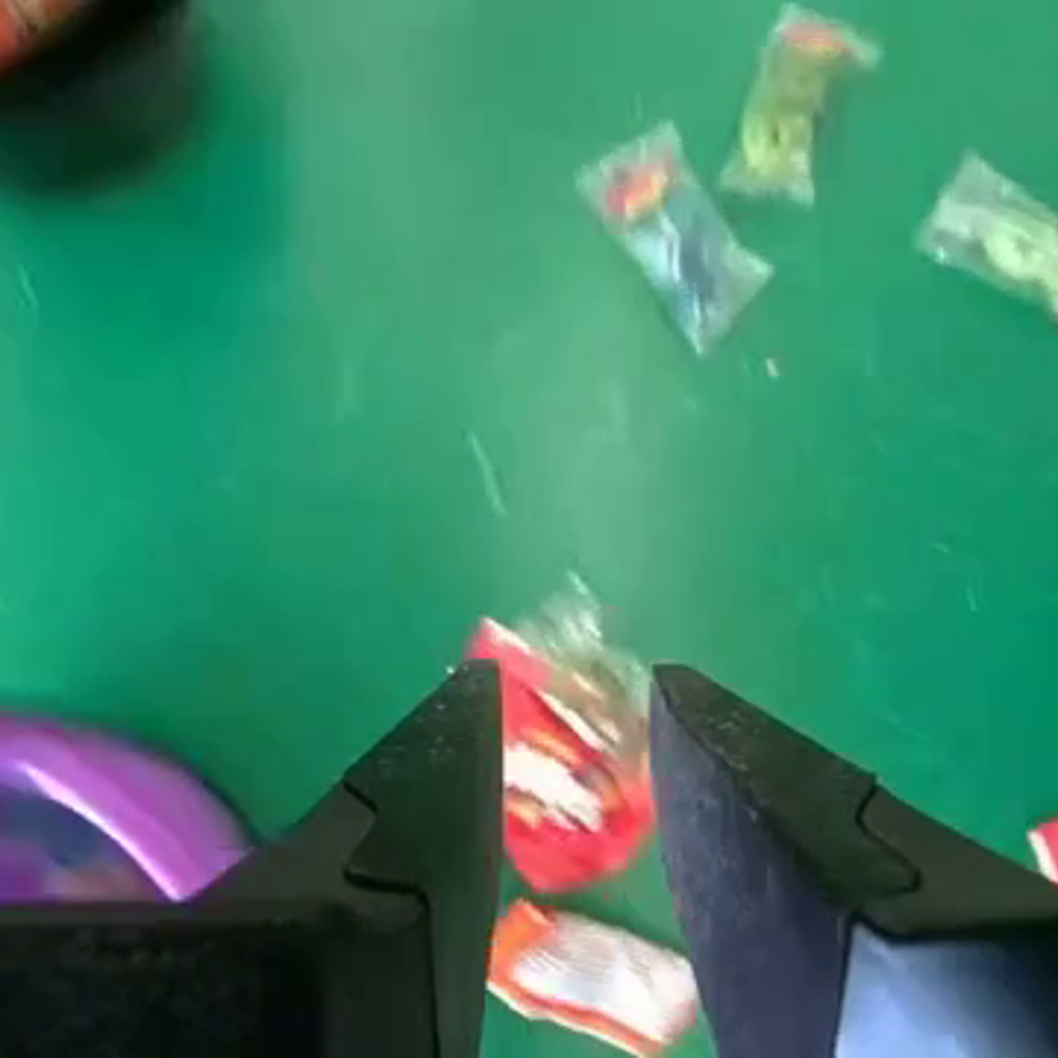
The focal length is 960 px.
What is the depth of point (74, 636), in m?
0.317
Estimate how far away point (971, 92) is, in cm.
34.2
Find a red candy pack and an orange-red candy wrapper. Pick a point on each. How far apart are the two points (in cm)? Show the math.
Red candy pack: at (580, 806), depth ≈ 31.4 cm
Orange-red candy wrapper: at (580, 974), depth ≈ 31.4 cm
Difference in the image plane ≈ 5.6 cm
Depth difference = 31.4 - 31.4 = 0.0 cm
Distance = sqrt(difference in the image plane^2 + depth difference^2) = sqrt(5.6^2 + 0.0^2) = 5.6 cm
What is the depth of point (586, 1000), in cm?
31.7
